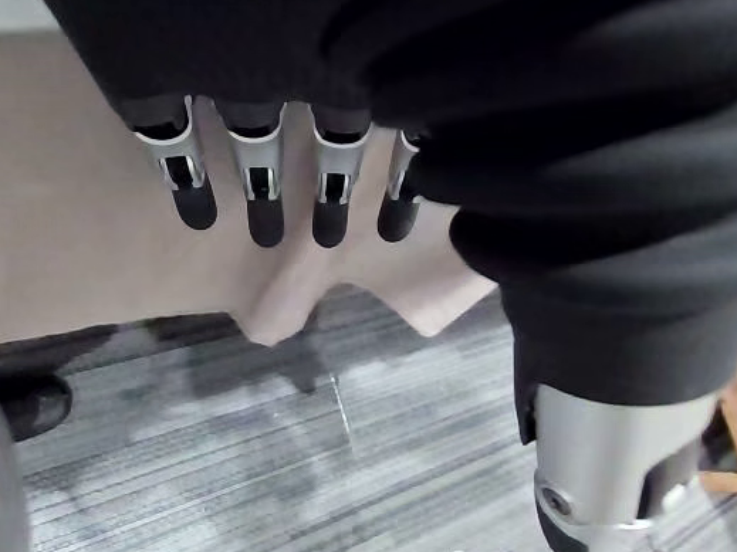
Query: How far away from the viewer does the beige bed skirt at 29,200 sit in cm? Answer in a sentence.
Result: The camera is 17.8 cm from the beige bed skirt at 29,200.
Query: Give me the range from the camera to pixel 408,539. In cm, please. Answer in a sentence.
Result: I'd estimate 59.0 cm.
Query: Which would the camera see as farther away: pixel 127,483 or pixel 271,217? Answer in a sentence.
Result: The more distant is pixel 127,483.
